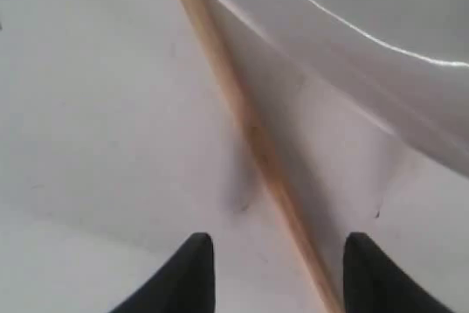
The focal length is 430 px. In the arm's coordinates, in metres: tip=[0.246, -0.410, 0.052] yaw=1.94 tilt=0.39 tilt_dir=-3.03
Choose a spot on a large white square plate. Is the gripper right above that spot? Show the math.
Large white square plate: pixel (415, 21)
Spot straight below the gripper: (273, 249)
Gap right in the picture ≈ 0.046 m
Gap up in the picture ≈ 0.073 m
Picture right, in the arm's axes = (cos(yaw), sin(yaw)) = (cos(1.94), sin(1.94)) = (-0.361, 0.933)
Picture up, in the arm's axes = (-sin(yaw), cos(yaw)) = (-0.933, -0.361)
Move = gap right * picture right + gap up * picture up = 0.046 * (-0.361, 0.933) + 0.073 * (-0.933, -0.361) = (-0.085, 0.017) m
Target = tip + move = (0.246, -0.410) + (-0.085, 0.017) = (0.161, -0.393) m
Distance to move = sqrt((-0.085)^2 + 0.017^2) = 0.087 m
Lined up (within 0.02 m)? 0.087 >= 0.02, so no
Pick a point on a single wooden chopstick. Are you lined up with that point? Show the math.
Single wooden chopstick: pixel (258, 147)
Spot straight below the gripper: (273, 249)
Gap right in the picture ≈ -0.006 m
Gap up in the picture ≈ 0.032 m
Picture right, in the arm's axes = (cos(yaw), sin(yaw)) = (cos(1.94), sin(1.94)) = (-0.361, 0.933)
Picture up, in the arm's axes = (-sin(yaw), cos(yaw)) = (-0.933, -0.361)
Move = gap right * picture right + gap up * picture up = -0.006 * (-0.361, 0.933) + 0.032 * (-0.933, -0.361) = (-0.028, -0.017) m
Target = tip + move = (0.246, -0.410) + (-0.028, -0.017) = (0.218, -0.427) m
Distance to move = sqrt((-0.028)^2 + (-0.017)^2) = 0.033 m
Lined up (within 0.02 m)? 0.033 >= 0.02, so no
